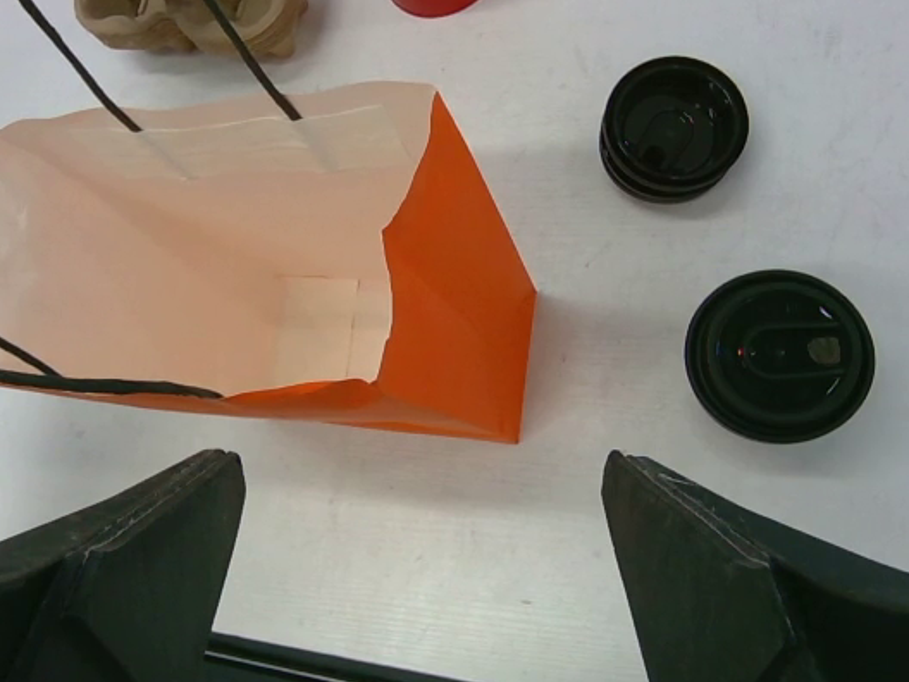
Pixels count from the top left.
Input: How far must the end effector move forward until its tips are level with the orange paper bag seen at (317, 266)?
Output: 27.9cm
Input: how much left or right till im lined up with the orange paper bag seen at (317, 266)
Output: Left by 7.3cm
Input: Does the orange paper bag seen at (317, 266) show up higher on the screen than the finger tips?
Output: Yes
